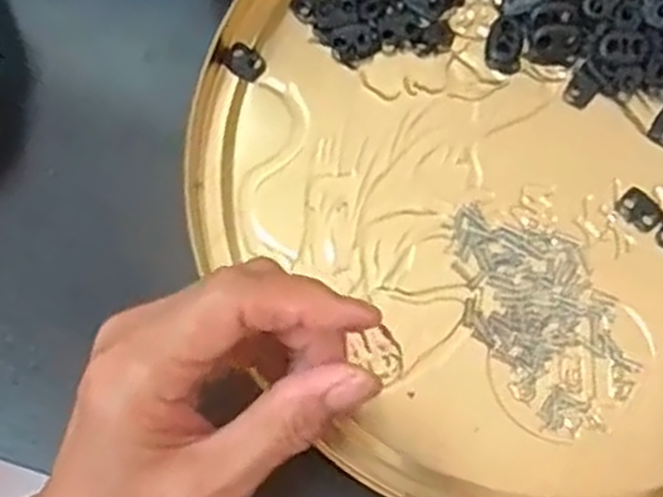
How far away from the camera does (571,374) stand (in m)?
0.339

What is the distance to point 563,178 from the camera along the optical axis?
36.1cm

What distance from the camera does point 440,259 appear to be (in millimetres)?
354

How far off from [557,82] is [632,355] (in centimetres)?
12.0

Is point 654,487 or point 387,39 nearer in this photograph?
point 654,487

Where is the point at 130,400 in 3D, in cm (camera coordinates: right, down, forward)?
(-5.7, 4.4, 25.0)

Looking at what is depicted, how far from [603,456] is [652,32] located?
17.5 cm

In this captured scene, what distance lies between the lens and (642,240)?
0.353m

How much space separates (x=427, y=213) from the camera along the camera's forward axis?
359 mm

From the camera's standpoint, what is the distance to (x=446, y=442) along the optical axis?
13.22 inches

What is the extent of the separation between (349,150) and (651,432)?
6.55 inches

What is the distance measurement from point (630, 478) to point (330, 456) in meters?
0.117

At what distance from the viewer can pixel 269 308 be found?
0.828 ft

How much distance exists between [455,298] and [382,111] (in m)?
0.086

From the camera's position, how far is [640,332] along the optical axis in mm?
342

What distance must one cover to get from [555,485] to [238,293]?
0.160 meters

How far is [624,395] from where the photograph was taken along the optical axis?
33.5cm

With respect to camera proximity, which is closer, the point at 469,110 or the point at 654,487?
the point at 654,487

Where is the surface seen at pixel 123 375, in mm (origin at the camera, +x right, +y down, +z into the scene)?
(-59, 37, 250)

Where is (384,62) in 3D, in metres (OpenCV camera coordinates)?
(0.023, -0.078, 0.381)

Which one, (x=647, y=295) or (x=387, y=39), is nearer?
(x=647, y=295)
